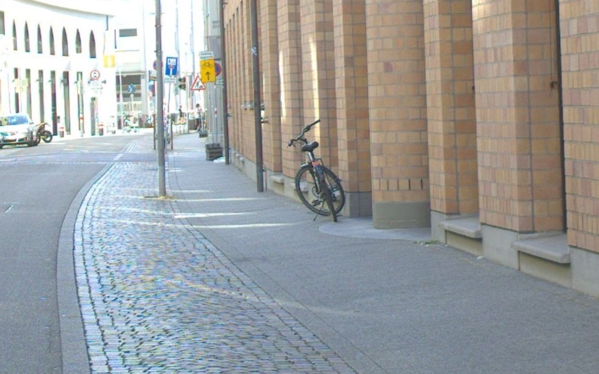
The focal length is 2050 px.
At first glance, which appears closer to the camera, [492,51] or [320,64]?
[492,51]

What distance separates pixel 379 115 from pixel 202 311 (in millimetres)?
9861

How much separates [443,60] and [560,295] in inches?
289

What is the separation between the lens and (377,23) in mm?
24590

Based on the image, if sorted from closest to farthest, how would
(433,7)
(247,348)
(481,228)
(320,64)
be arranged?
(247,348), (481,228), (433,7), (320,64)

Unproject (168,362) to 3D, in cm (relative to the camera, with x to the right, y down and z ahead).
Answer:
(-78, 103, 1217)

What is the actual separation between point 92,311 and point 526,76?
408cm

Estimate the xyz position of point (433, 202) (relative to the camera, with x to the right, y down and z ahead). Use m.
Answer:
(1.43, 0.16, 21.98)

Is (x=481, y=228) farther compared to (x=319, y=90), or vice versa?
(x=319, y=90)

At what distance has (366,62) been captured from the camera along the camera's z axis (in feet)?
80.7

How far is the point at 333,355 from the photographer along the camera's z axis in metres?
12.6

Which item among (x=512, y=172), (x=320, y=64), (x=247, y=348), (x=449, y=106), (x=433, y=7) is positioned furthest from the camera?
(x=320, y=64)

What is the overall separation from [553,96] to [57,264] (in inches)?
212

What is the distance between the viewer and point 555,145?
1651 cm

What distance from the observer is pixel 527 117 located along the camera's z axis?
16.7 meters

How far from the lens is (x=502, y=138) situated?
1762 centimetres

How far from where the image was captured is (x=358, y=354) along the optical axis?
12712 millimetres

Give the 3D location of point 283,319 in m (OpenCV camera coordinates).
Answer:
(-0.11, 0.93, 14.60)

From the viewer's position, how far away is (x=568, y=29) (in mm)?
16472

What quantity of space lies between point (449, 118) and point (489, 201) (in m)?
0.93

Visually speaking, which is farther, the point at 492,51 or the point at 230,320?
the point at 492,51

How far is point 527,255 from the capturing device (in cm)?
1690

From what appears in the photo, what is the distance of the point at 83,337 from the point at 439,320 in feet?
7.90
